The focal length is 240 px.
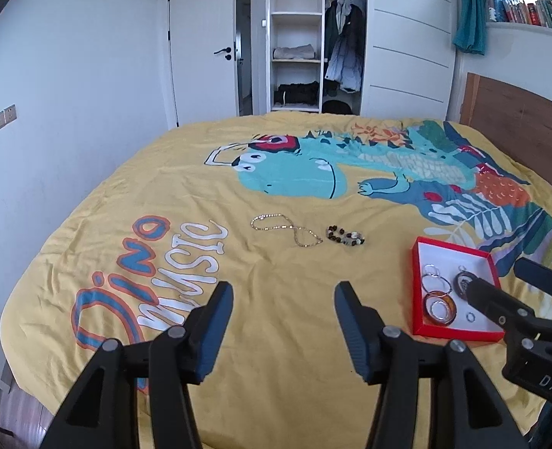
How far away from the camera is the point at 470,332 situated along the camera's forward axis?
25.2 centimetres

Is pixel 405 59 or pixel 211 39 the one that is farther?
pixel 211 39

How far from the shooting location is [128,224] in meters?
0.516

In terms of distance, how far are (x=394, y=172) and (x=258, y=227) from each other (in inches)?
19.54

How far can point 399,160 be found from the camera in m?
0.767

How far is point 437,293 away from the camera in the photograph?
34.9cm

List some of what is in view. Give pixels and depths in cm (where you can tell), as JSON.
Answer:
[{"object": "yellow bedspread", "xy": [288, 273], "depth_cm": 41.6}, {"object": "red-rimmed tray", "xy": [417, 285], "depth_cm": 35.1}, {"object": "thin gold chain", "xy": [283, 226]}]

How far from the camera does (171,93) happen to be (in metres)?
1.983

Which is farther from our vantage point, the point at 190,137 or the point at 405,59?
the point at 405,59

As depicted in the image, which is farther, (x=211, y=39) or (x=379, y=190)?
(x=211, y=39)

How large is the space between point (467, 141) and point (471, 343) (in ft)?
3.306

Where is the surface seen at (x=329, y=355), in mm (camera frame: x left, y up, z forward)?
(-73, -183, 289)

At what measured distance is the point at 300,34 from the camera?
152.1 centimetres

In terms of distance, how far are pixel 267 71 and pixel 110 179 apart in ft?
3.905

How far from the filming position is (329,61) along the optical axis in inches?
53.36

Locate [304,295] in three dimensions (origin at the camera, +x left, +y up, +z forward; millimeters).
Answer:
(-46, -117, 378)

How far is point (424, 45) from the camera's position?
1052 millimetres

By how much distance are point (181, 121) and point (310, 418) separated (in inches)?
100.87
